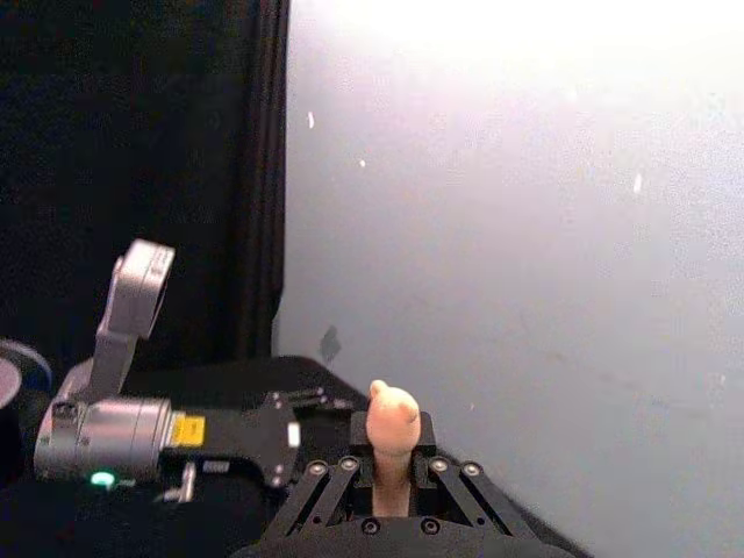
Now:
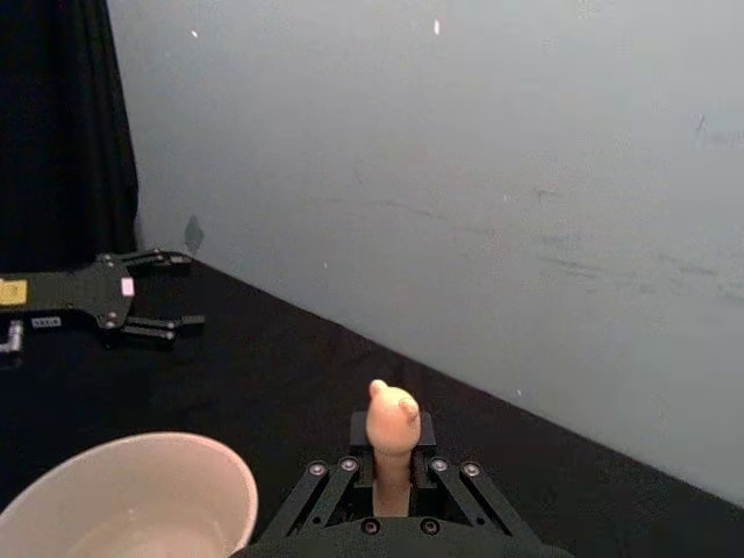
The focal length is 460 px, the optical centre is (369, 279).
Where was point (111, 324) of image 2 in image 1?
[276, 482]
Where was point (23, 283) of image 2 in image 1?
[201, 420]
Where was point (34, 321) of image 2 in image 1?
[205, 464]
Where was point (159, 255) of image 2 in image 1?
[323, 396]
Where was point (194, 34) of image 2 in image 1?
[362, 163]
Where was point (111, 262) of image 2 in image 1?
[279, 402]
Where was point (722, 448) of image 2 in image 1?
out of view
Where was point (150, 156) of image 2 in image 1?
[299, 265]
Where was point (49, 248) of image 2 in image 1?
[197, 339]
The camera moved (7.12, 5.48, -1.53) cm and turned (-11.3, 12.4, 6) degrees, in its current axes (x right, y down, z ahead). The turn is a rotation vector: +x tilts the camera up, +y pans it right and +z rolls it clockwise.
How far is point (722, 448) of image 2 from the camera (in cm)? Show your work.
Match in image 1: out of view, so can't triangulate
Depth by eye ≈ 36.9 cm
